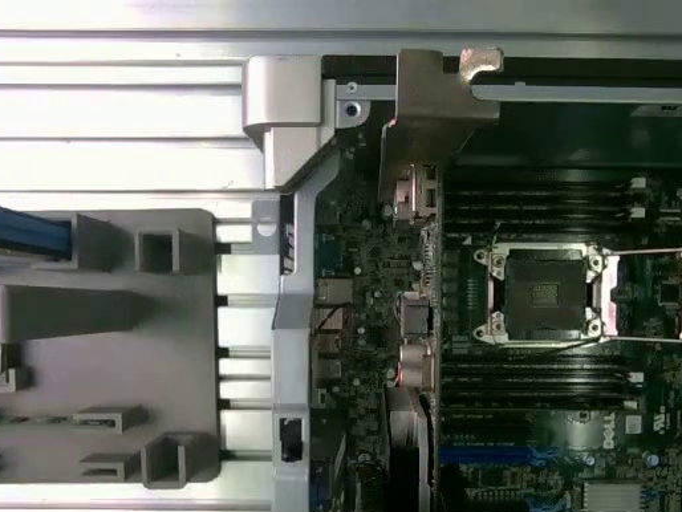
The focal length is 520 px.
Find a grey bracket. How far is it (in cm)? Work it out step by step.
Position in the image: (288, 102)
Edge pixels: (289, 56), (289, 186)
Size in the image = 186 - 56 = 130 px
Real size ≈ 5.5 cm
Depth = focal length * real size / size in the image = 520 * 5.5 / 130 = 22.0 cm
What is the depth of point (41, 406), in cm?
39.7
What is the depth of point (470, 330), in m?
0.38
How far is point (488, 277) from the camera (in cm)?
37.3
